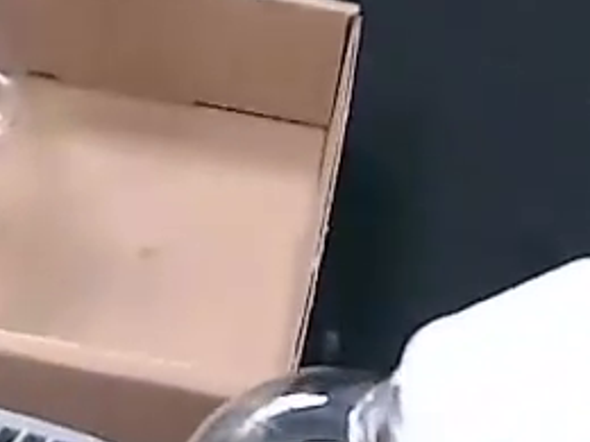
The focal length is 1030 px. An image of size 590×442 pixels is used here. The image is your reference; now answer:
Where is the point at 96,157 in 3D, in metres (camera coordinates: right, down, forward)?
(-0.069, -0.022, 0.356)

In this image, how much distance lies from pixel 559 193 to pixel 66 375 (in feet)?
0.606

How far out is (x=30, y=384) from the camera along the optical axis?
0.834 ft

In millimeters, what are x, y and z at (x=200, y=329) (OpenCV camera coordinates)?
(-29, 34, 319)

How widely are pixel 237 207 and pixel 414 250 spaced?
6.1 centimetres

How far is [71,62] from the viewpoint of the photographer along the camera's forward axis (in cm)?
36.5

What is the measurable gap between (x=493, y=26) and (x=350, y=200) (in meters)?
0.099

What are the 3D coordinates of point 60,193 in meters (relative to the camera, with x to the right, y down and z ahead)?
(-0.079, -0.009, 0.345)

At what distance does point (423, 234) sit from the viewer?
34.2cm

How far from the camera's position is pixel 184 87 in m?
0.369

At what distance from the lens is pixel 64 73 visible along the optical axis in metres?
0.370

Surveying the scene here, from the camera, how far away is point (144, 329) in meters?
0.317

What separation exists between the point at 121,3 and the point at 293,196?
0.280ft

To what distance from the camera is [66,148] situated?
357 millimetres

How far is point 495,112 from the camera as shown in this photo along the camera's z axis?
374mm

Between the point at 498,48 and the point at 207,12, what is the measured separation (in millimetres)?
115

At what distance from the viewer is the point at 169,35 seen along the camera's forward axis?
350 mm
